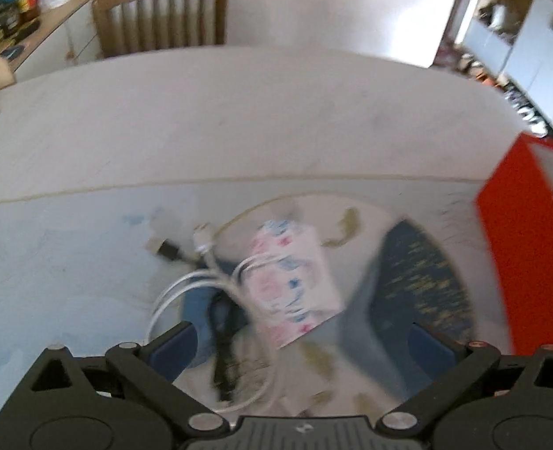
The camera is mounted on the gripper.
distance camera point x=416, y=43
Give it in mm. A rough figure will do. 1124 mm
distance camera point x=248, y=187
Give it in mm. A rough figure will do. 317 mm
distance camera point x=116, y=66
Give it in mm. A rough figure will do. 458 mm
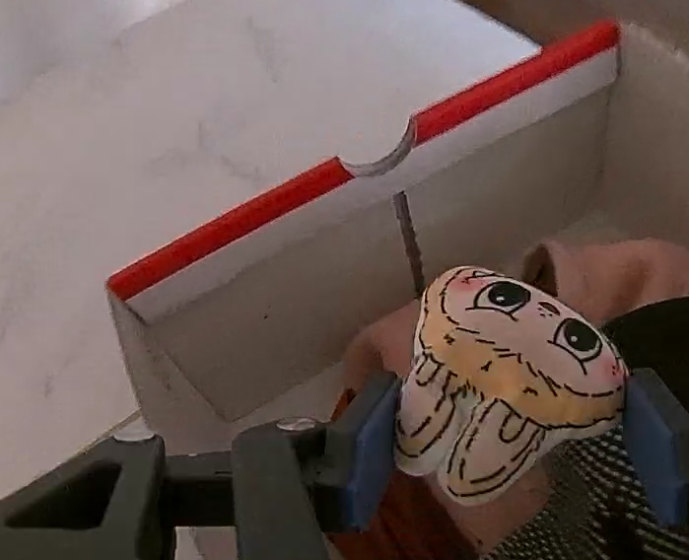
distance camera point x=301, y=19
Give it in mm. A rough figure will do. 473 mm
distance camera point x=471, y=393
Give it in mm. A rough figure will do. 139 mm
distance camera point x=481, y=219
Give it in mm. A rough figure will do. 289 mm
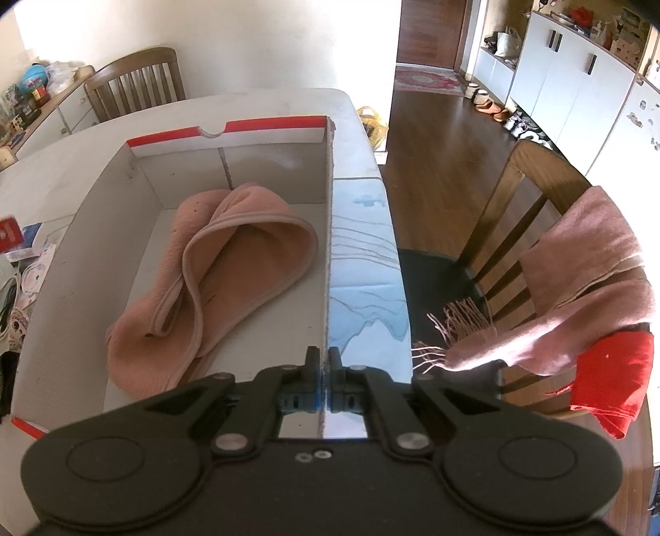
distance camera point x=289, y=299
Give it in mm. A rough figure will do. 267 mm
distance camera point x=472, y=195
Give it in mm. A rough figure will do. 1381 mm
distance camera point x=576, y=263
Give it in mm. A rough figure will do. 338 mm
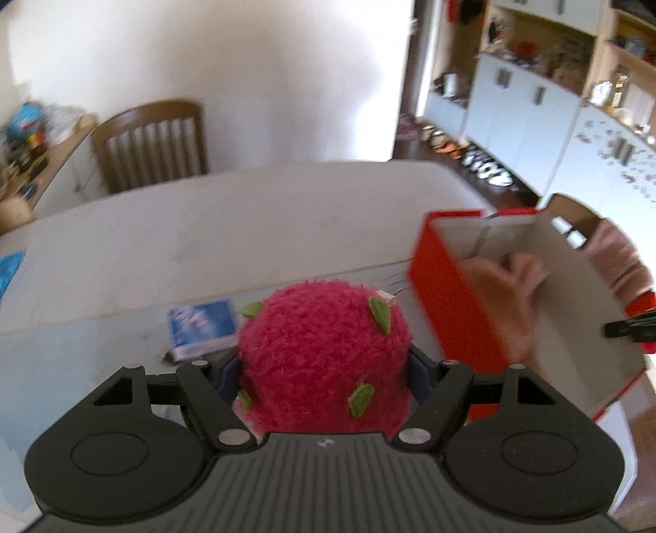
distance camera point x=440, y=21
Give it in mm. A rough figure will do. 2001 mm
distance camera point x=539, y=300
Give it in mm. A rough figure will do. 378 mm
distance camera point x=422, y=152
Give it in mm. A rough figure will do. 2390 mm
